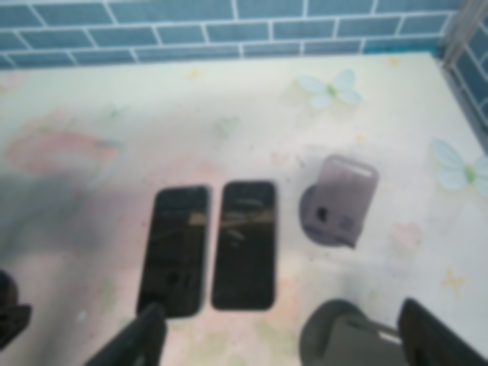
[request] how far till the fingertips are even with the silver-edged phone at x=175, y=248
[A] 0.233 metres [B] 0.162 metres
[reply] B
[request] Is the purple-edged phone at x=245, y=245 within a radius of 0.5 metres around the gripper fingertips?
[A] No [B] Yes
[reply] B
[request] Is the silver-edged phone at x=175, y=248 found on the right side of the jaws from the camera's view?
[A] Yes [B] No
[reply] B
